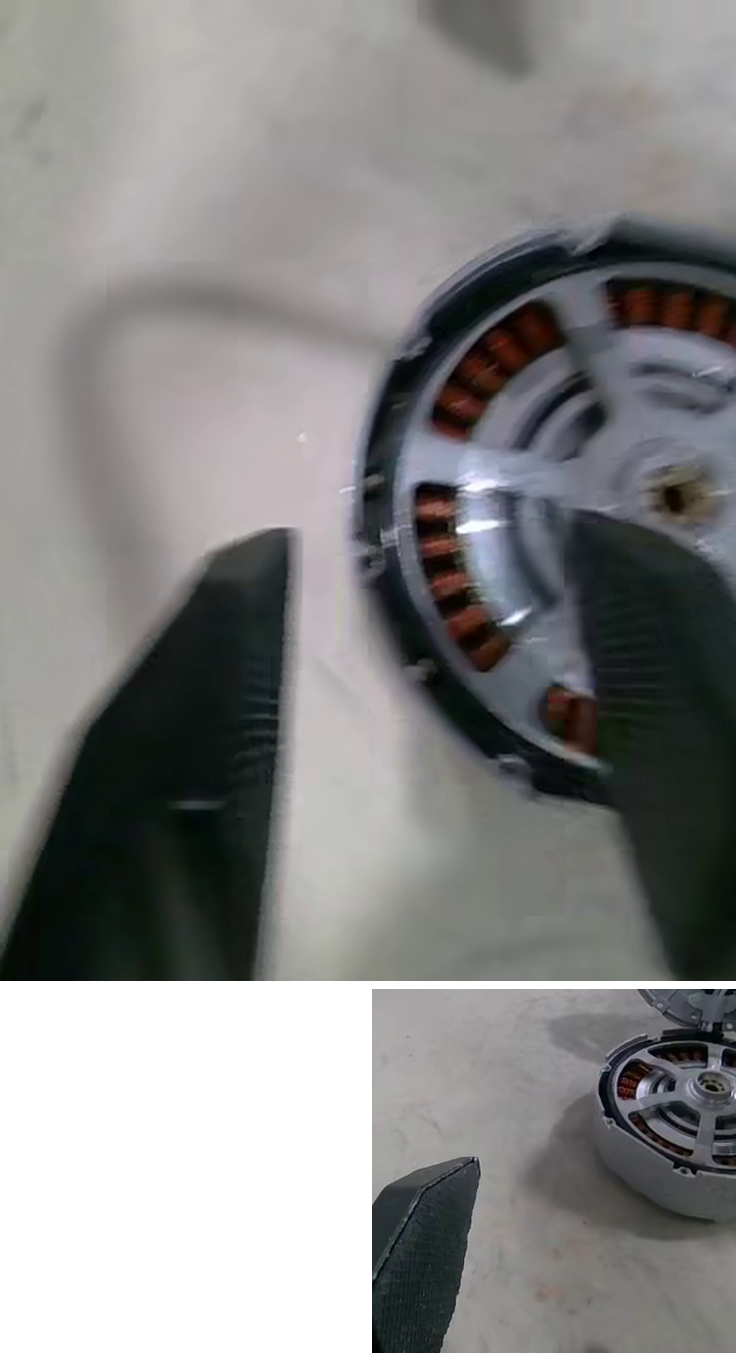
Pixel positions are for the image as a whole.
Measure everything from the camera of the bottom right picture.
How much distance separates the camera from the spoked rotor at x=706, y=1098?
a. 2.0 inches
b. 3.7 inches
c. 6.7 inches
c.

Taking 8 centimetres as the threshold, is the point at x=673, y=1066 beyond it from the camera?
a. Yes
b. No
a.

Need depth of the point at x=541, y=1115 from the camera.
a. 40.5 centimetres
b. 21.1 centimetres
b.

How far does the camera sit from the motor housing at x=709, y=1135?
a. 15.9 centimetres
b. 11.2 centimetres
a.

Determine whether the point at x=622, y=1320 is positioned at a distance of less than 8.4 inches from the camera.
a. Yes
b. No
a.

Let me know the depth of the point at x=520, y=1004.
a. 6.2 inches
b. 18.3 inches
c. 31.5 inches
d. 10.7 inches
d.

